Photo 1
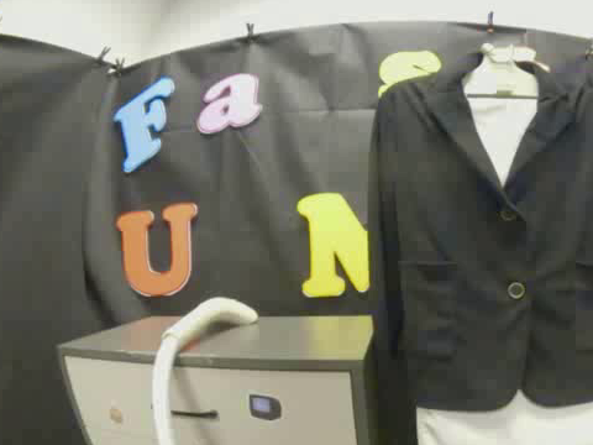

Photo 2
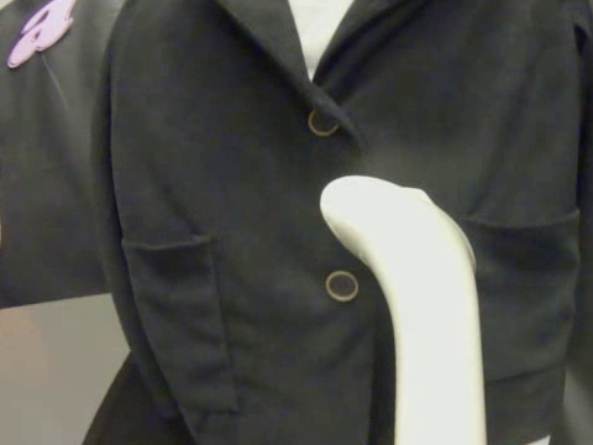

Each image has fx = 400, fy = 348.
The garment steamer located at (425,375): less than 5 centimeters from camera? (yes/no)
no
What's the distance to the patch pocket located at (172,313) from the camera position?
around 28.2 centimeters
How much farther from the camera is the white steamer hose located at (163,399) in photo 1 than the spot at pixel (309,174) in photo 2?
19.2 centimeters
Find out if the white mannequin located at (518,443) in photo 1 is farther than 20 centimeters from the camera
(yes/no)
yes
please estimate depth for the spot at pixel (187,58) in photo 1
around 125.9 centimeters
